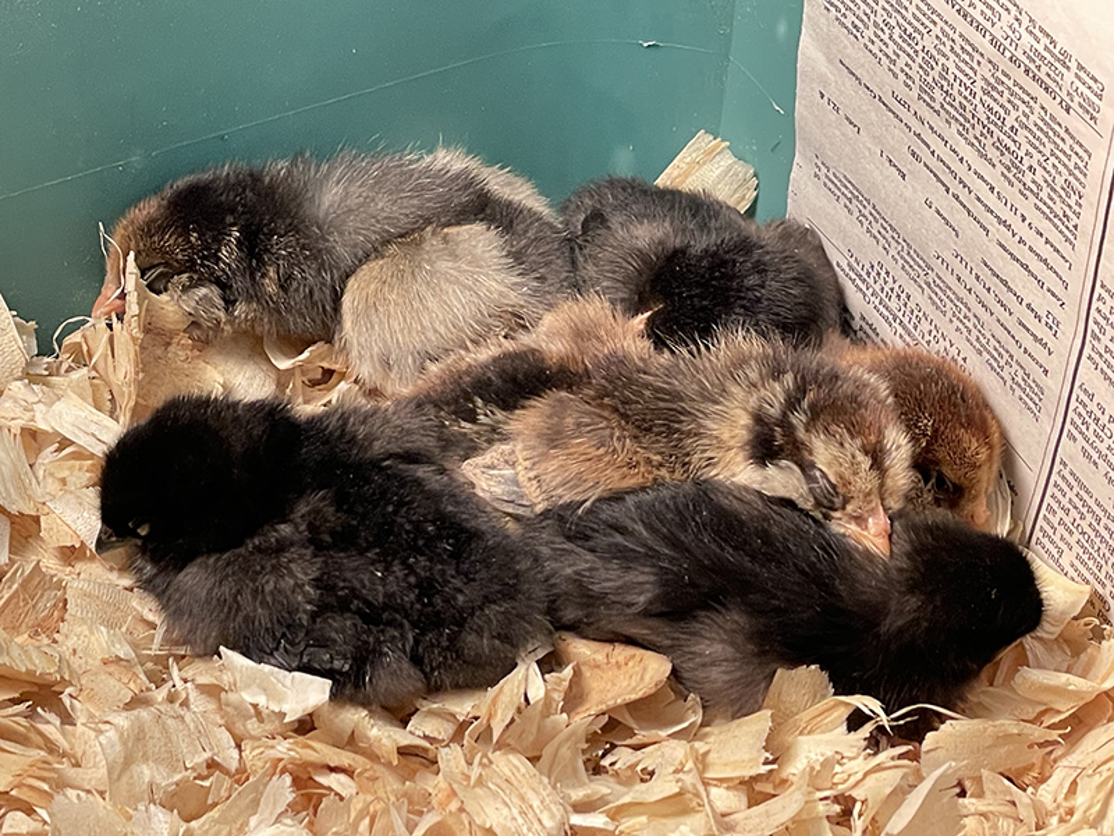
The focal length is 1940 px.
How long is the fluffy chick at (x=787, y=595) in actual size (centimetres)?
9 cm
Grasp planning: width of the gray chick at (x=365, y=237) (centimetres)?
5 cm
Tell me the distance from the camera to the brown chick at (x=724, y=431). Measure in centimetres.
36 cm
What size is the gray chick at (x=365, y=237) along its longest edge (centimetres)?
10 cm
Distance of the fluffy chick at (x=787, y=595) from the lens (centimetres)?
33 cm
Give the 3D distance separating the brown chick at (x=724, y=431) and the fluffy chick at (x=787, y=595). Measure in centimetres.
4 cm
